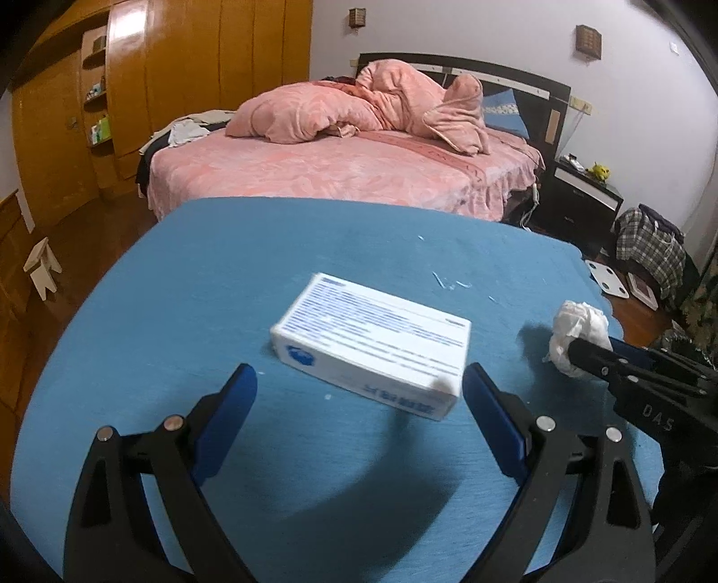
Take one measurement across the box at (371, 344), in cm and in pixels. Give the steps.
True size ≈ 6.2 cm
Opposite edges: (355, 393), (388, 294)
Size in the image = sqrt((388 - 355)^2 + (393 - 294)^2) = 104 px
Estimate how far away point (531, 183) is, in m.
1.208
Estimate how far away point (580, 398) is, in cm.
14.9
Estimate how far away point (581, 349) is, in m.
0.134
